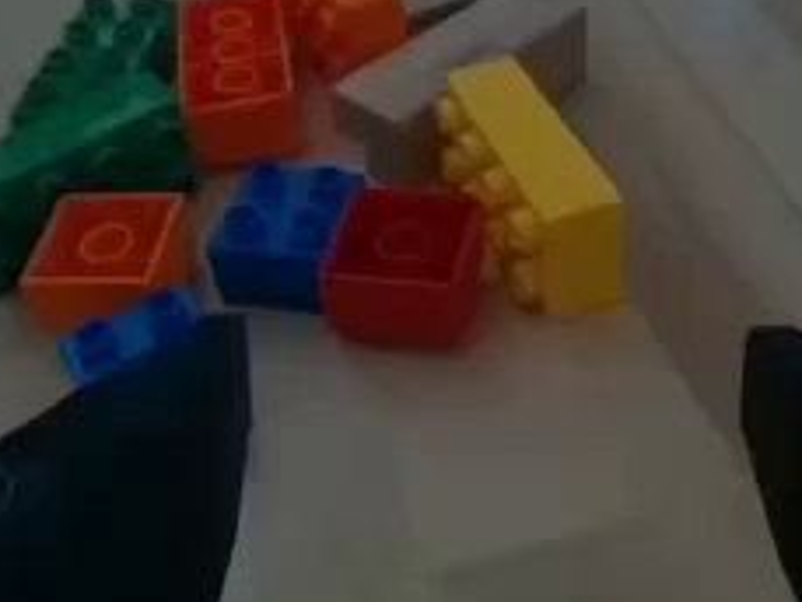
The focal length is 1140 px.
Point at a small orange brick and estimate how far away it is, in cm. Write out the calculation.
Pixel: (117, 250)
Edges: (29, 264), (194, 264)
Size in pixels = 194 - 29 = 165 px
Real size ≈ 3.9 cm
Distance from the camera = focal length · real size / size in pixels = 1140 · 3.9 / 165 = 26.9 cm
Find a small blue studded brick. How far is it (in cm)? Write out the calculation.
Pixel: (278, 225)
Edges: (255, 305), (301, 165)
Size in pixels = √((301 - 255)² + (305 - 165)²) = 147 px
Real size ≈ 3.7 cm
Distance from the camera = focal length · real size / size in pixels = 1140 · 3.7 / 147 = 28.7 cm
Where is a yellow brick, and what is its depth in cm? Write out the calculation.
Pixel: (513, 155)
Edges: (463, 69), (600, 305)
Size in pixels = √((600 - 463)² + (305 - 69)²) = 273 px
Real size ≈ 7.1 cm
Distance from the camera = focal length · real size / size in pixels = 1140 · 7.1 / 273 = 29.6 cm
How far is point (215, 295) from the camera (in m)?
0.287
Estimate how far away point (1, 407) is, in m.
0.266
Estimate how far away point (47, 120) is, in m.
0.299
